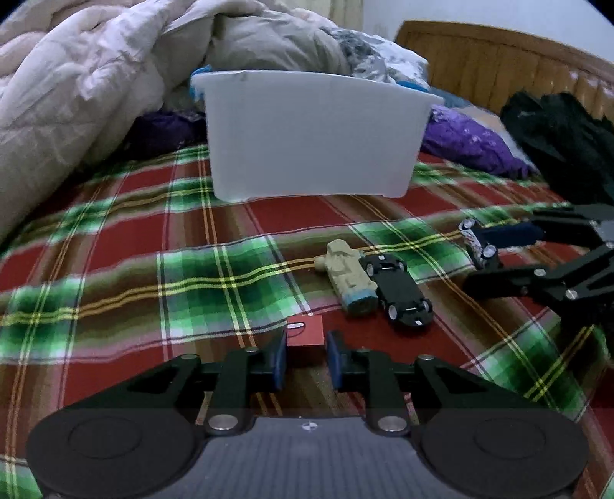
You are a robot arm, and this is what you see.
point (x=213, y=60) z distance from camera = 40 cm
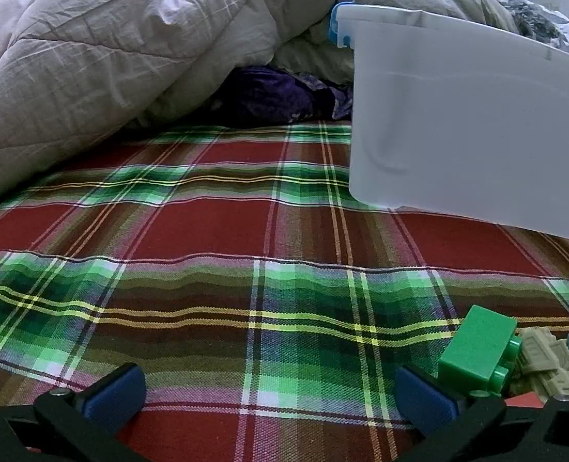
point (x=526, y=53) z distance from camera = 19 cm
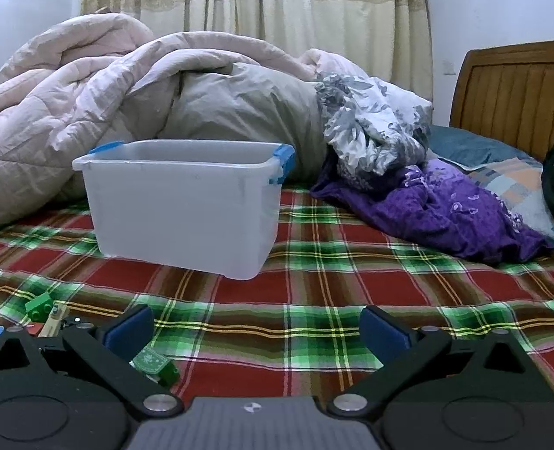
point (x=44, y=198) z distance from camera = 55 cm
